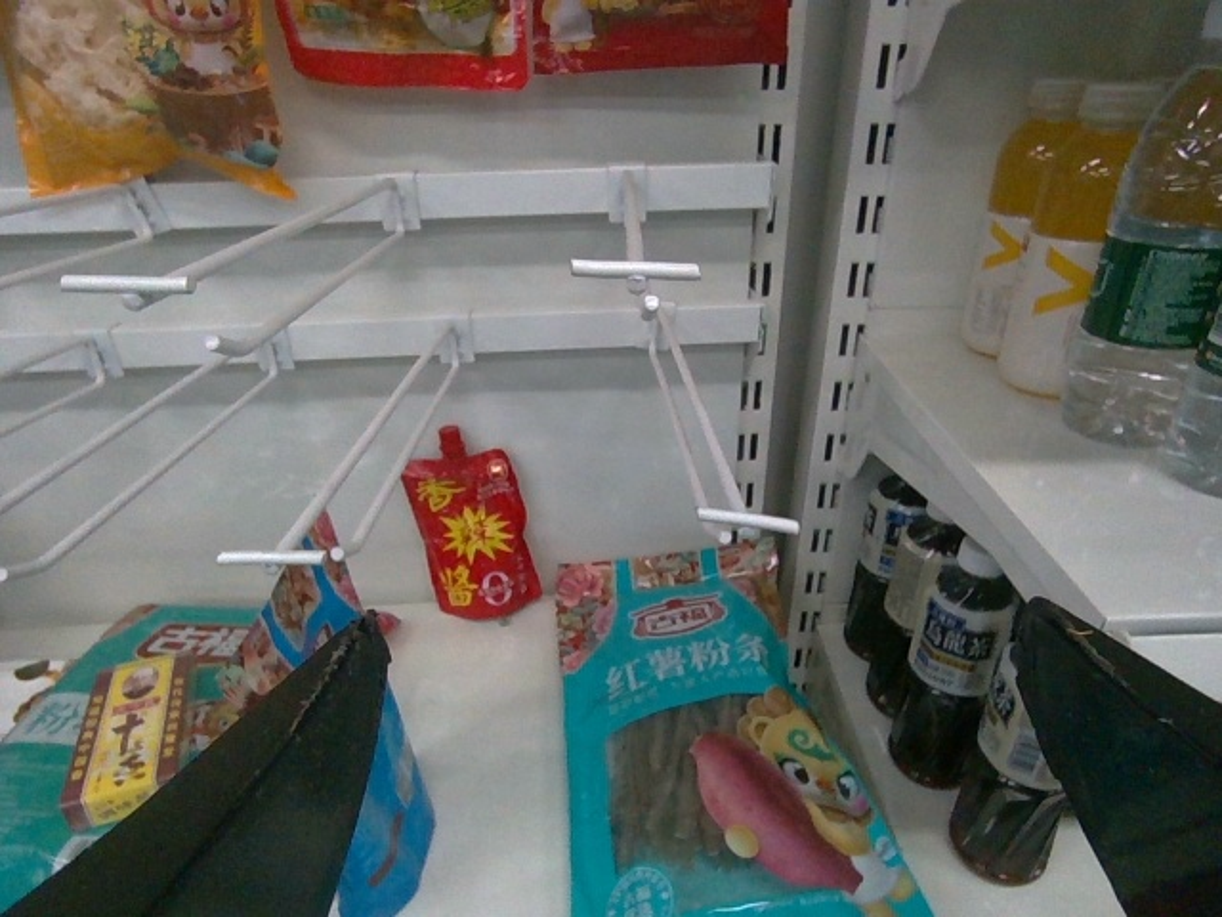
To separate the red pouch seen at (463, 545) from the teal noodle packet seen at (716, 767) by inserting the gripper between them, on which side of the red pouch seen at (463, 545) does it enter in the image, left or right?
Right

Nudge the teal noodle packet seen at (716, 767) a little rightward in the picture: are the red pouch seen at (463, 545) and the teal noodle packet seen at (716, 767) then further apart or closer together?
Further apart

